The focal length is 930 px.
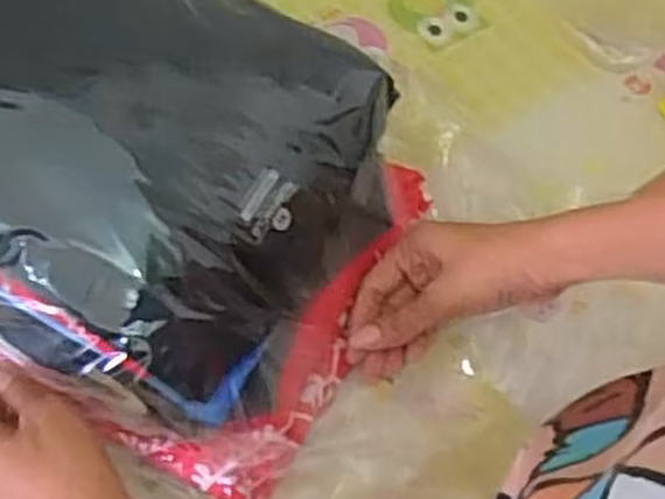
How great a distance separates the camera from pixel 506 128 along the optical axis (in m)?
0.699

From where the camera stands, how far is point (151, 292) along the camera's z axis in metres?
0.474

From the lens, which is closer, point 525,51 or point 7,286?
point 7,286

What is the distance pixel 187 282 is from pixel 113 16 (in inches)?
6.24

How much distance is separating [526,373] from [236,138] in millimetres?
249

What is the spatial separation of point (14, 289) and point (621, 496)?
0.336m

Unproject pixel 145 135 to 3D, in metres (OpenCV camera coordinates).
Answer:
(-0.099, -0.060, 0.491)

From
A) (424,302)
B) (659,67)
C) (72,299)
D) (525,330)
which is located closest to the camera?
(72,299)

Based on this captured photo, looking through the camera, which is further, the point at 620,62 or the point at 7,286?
the point at 620,62

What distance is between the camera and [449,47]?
729mm

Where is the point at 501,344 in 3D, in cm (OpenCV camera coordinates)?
(10.9, 6.3, 61.8)

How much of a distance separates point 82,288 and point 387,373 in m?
0.216

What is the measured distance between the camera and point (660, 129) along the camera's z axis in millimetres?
700

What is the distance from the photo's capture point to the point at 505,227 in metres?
0.549

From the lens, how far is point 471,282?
544 millimetres

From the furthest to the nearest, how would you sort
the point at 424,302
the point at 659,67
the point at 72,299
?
1. the point at 659,67
2. the point at 424,302
3. the point at 72,299

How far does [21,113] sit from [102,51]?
58 mm

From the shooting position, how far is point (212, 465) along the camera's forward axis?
0.523m

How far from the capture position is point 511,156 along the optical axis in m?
0.669

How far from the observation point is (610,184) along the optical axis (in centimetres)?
66.7

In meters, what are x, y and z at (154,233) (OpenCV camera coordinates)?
(-0.093, -0.008, 0.480)

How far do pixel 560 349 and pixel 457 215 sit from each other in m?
0.112

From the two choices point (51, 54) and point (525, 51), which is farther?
point (525, 51)
